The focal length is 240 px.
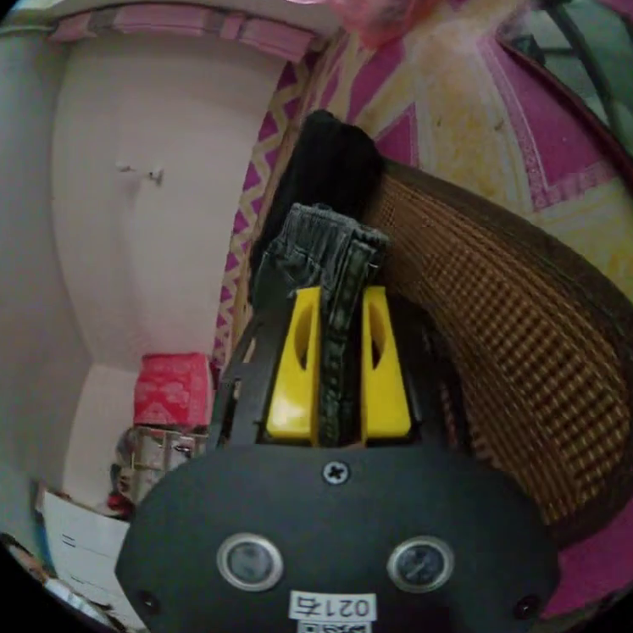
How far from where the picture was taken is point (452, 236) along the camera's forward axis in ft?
0.92

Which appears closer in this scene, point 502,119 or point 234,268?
point 502,119

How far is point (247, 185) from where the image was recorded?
224.2 cm

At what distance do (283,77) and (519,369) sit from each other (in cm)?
261.9

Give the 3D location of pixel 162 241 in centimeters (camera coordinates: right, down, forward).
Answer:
(-196.2, -87.9, 261.5)

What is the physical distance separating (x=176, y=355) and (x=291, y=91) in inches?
170.53

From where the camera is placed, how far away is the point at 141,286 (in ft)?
9.91

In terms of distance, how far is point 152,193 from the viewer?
2.19 m

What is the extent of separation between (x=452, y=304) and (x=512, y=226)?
0.12 meters

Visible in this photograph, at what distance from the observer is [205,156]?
2.01 meters

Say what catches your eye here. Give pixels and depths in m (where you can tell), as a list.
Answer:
- jeans (331,247)
- pink patterned bed cover (476,129): 0.238 m

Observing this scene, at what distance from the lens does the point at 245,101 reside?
165.2 cm

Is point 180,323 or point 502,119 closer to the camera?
point 502,119

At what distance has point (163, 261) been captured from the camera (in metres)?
2.81

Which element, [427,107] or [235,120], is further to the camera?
[235,120]

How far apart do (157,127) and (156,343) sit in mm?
3378

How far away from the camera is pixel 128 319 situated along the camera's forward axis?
3.36 meters

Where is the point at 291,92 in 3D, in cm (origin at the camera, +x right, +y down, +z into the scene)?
(-30.1, -201.4, 160.2)
